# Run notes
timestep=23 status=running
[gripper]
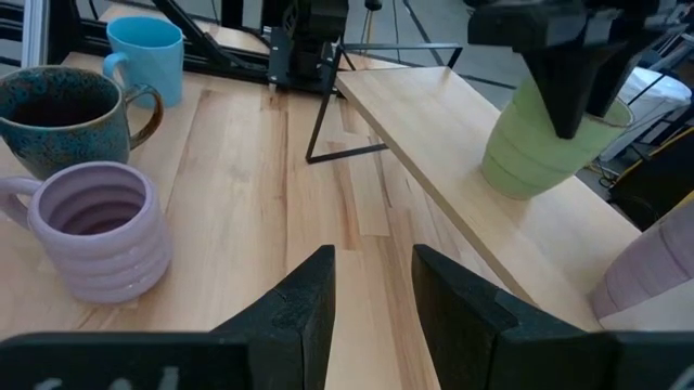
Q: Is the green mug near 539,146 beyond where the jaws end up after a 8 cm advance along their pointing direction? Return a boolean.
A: True
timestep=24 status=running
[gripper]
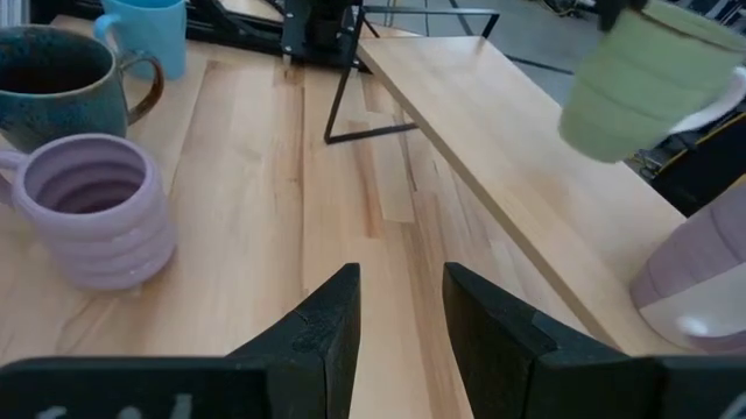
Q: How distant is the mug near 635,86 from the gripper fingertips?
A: About 25.7 cm.
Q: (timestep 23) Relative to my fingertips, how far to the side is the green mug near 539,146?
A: Right: 14.9 cm.
